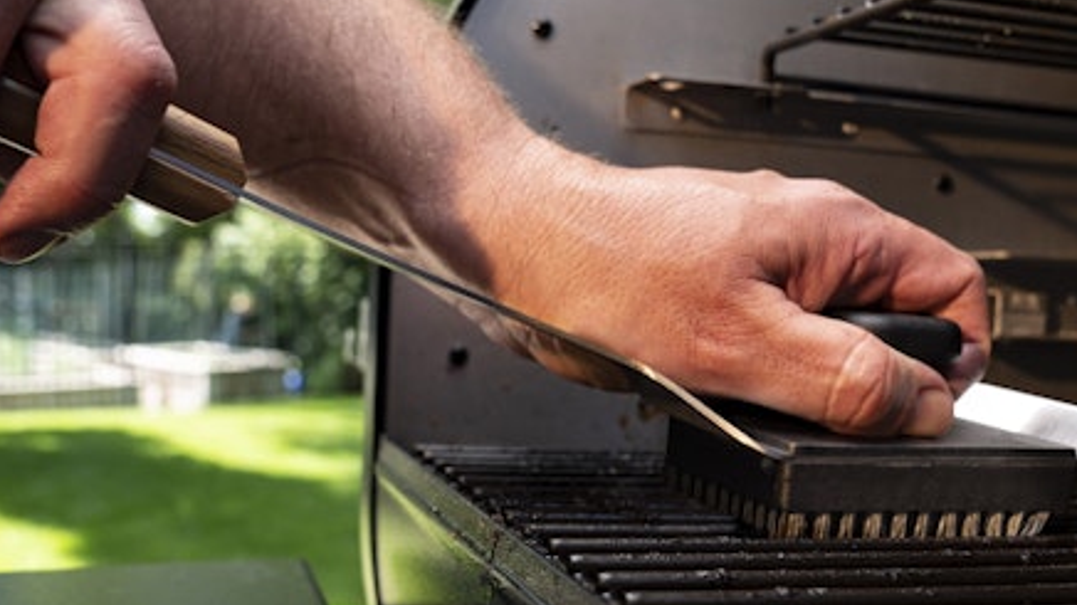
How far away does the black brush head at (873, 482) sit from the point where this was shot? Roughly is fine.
Approx. 50 cm
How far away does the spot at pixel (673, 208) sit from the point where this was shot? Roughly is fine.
Approx. 57 cm
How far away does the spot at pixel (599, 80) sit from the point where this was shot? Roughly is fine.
Approx. 70 cm
